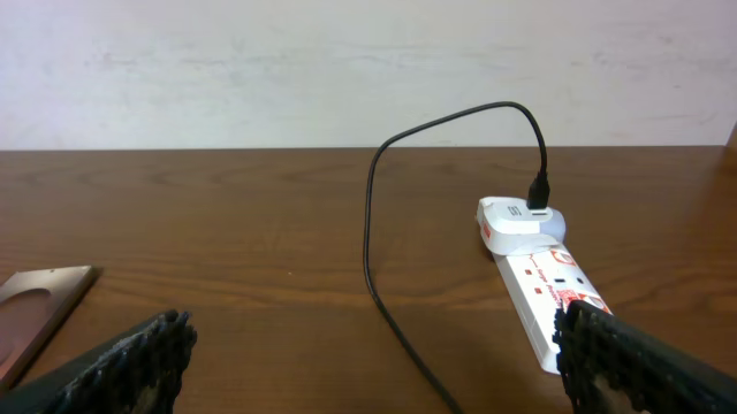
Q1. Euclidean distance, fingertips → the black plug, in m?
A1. 0.293 meters

